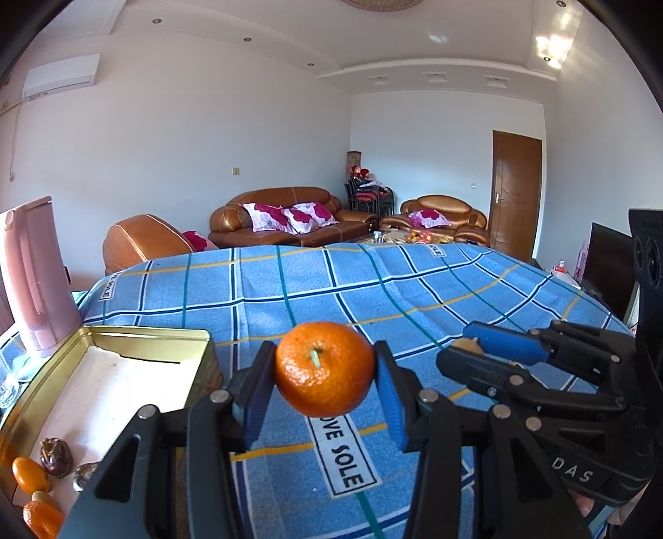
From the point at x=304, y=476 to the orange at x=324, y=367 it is 113 mm.
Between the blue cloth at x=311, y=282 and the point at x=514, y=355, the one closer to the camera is the point at x=514, y=355.
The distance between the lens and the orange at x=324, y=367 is 94 mm.
